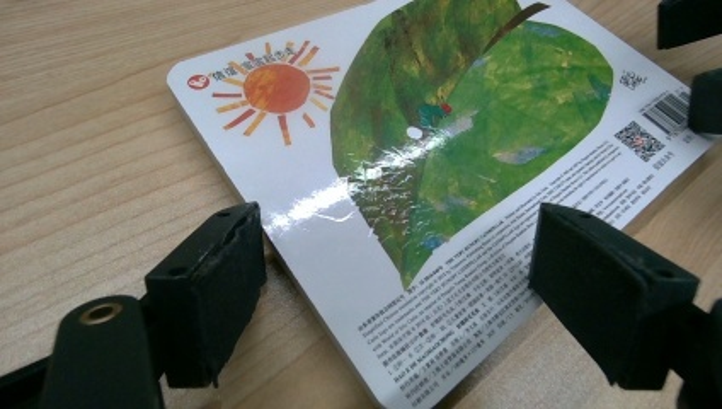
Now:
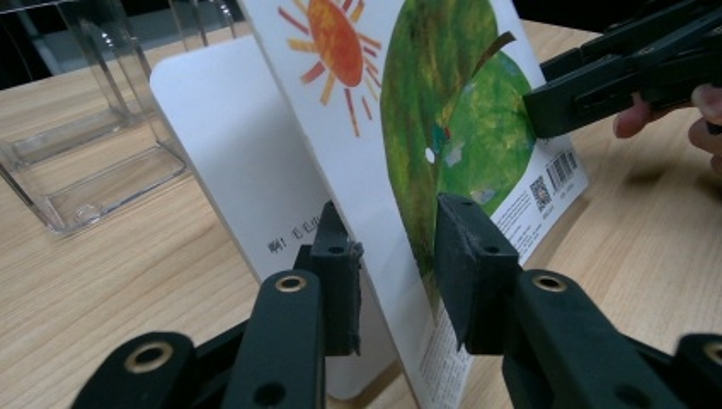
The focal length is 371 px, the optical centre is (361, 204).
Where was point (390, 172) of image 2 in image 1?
moved
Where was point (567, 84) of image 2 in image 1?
moved
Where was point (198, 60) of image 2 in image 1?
out of view
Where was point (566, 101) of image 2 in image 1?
moved
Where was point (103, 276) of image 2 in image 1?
[79, 63]
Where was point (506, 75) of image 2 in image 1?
moved
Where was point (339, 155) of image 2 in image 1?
moved
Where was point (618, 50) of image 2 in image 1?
out of view
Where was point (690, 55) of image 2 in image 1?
out of view
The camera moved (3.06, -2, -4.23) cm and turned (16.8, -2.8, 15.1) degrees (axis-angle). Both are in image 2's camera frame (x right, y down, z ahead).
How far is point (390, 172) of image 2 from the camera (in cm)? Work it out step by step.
Match in image 1: it moved, so can't triangulate
Depth by eye ≈ 9.6 cm
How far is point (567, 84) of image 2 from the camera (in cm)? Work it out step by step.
Match in image 1: it moved, so can't triangulate
Depth by eye ≈ 16.3 cm
